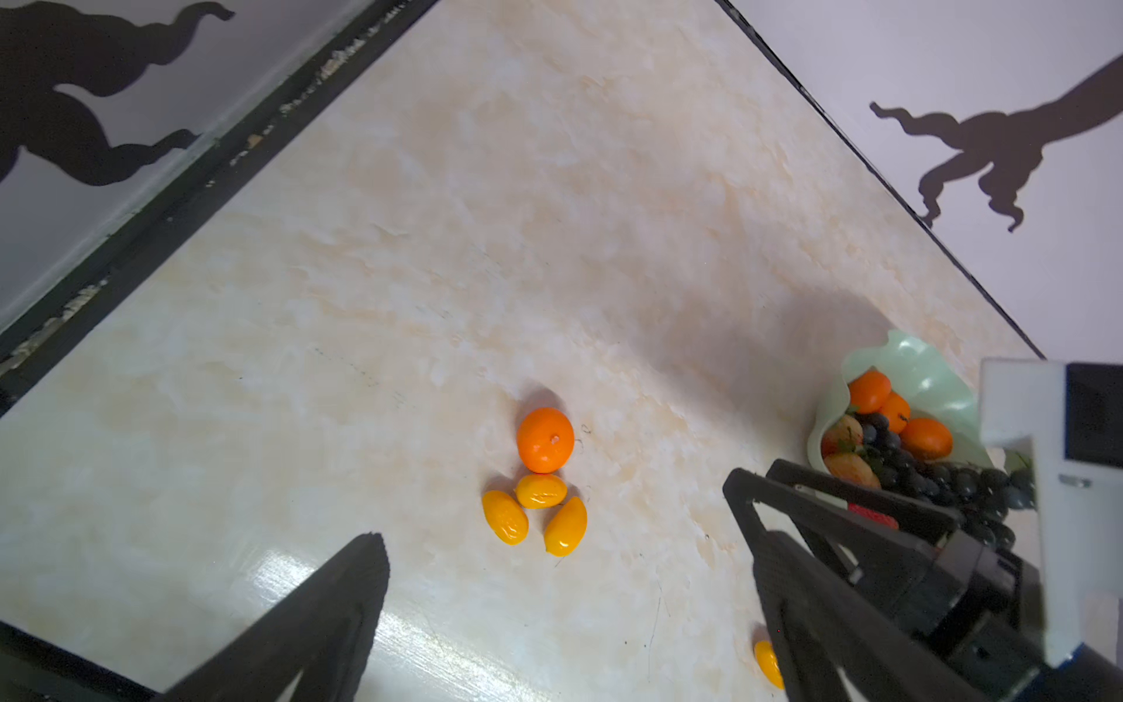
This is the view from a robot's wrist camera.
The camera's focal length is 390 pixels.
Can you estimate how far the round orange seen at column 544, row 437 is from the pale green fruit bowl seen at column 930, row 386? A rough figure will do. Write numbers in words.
forty-one centimetres
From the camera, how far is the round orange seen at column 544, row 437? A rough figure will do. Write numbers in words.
twenty-eight centimetres
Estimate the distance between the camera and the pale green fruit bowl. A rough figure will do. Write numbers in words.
forty-one centimetres
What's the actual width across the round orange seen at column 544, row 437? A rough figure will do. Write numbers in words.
four centimetres
